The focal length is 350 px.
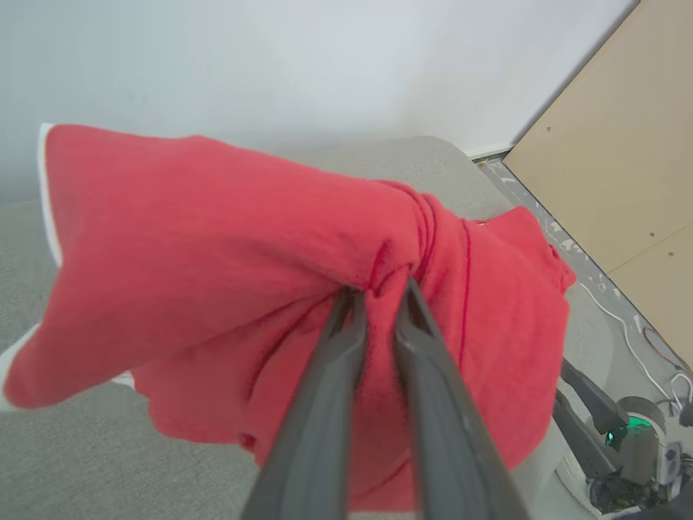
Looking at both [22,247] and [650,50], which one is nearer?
[22,247]

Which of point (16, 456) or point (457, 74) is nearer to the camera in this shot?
point (16, 456)

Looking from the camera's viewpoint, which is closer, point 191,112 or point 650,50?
point 191,112

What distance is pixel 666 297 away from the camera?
1.013 meters

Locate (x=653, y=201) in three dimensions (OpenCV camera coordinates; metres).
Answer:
(0.952, -0.185, 1.023)

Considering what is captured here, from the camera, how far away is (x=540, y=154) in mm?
1244

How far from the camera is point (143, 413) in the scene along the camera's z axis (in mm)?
252

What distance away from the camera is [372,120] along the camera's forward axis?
0.762 m

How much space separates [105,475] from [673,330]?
4.565 feet

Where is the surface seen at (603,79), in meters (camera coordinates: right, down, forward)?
(0.797, -0.561, 1.043)

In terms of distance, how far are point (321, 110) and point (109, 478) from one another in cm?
61.2

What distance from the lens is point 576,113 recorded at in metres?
1.124

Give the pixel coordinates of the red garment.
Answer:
(228, 274)

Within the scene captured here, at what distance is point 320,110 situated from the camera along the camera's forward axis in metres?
0.655

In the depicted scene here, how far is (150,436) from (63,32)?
40.2cm

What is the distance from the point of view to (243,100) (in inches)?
21.55

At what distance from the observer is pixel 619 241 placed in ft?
3.675

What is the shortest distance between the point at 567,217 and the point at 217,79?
3.994 ft
